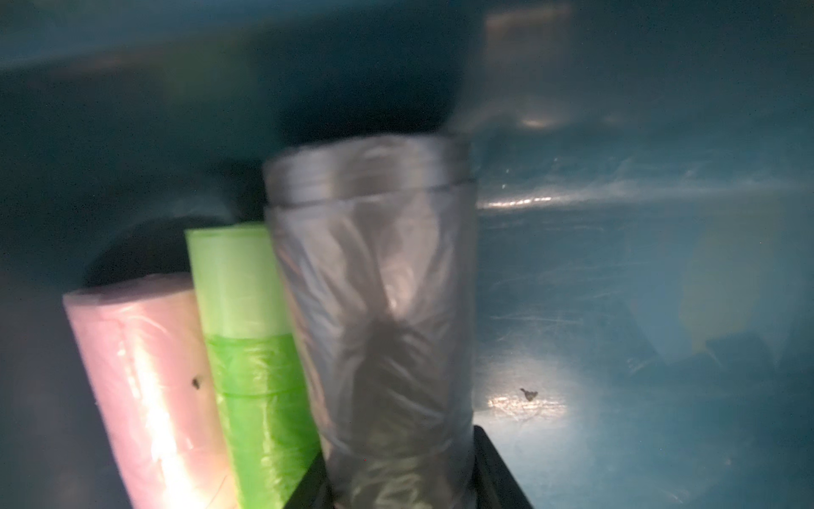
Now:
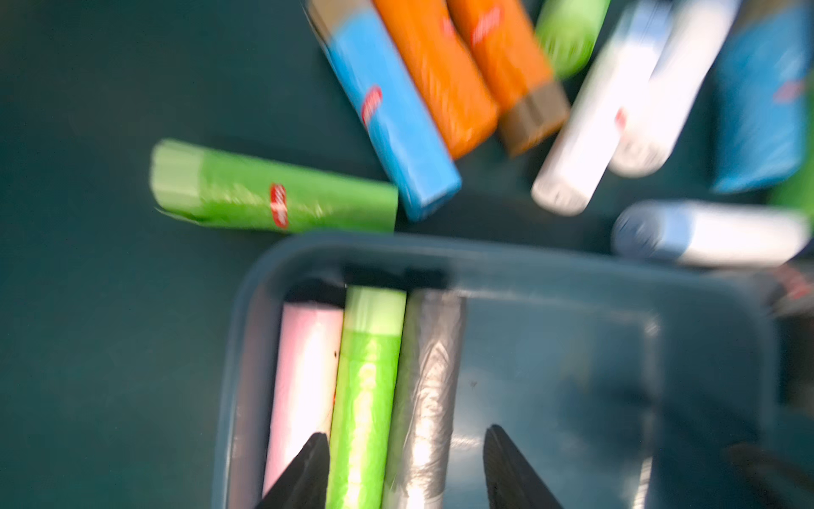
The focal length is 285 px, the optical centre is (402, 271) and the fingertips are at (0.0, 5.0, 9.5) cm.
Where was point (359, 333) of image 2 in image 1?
[224, 340]
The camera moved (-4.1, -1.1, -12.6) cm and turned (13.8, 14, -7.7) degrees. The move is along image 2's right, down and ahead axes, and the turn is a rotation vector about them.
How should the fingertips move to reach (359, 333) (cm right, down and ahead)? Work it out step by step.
In image 1: (224, 340)
Lens distortion: small
Without the rotation = (224, 340) rotated by (-13.8, -14, 7.7) degrees = (64, 406)
Disparity in x = 64 − 359 = -295 px
Pixels from centre = 64 − 402 = -338 px
Depth = (focal length × move right − pixels from centre × move ahead) ÷ disparity = (285 × (-4.1) − (-338) × (-12.6)) ÷ (-295) = (-1168.5 − 4258.8) ÷ (-295) = -5427.3 ÷ (-295) = 18.4 cm
Right of the camera ≈ -2.7 cm
Down from the camera ≈ 3.7 cm
From the fingertips = (right, down, depth) − fingertips = (-2.7, 3.7, 18.4) − (0.0, 5.0, 9.5) = (-2.7, -1.3, 8.9) cm
If I closed now, would that point be between the fingertips? no
